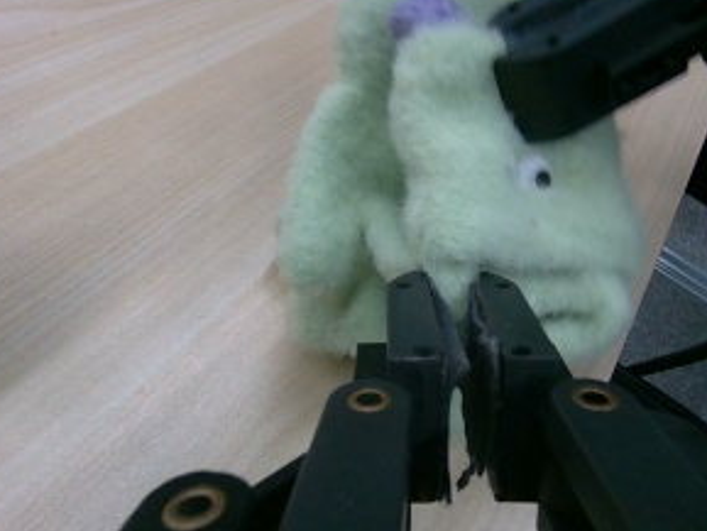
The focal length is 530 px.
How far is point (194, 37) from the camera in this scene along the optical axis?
0.743ft

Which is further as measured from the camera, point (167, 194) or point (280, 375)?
point (167, 194)

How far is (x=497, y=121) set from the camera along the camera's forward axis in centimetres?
11.4

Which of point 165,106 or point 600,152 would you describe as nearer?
point 600,152

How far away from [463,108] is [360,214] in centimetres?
4.1

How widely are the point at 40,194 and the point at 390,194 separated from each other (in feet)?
0.35

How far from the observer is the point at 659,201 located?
9.16 inches

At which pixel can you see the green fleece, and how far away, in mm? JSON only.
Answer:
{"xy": [463, 167], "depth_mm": 113}

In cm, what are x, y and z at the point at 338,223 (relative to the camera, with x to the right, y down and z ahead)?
(-0.3, -1.1, 14.0)

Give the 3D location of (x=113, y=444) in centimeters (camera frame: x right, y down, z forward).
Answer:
(-5.7, 4.3, 13.3)

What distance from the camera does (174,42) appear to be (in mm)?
222

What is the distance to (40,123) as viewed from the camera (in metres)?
0.18

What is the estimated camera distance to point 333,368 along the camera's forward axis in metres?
0.15

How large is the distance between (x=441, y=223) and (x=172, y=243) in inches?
3.64

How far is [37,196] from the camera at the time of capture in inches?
6.62

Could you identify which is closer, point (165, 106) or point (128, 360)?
point (128, 360)

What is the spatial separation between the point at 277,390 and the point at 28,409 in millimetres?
59

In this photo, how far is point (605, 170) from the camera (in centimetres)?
12.6
